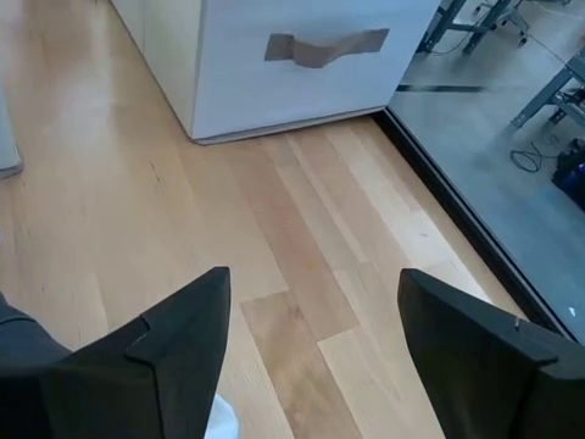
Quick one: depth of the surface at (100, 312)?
278 millimetres
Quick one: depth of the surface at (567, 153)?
3054 millimetres
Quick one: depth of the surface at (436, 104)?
2841 millimetres
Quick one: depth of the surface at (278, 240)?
373 millimetres
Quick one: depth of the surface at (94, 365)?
54 millimetres
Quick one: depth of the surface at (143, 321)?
70 millimetres
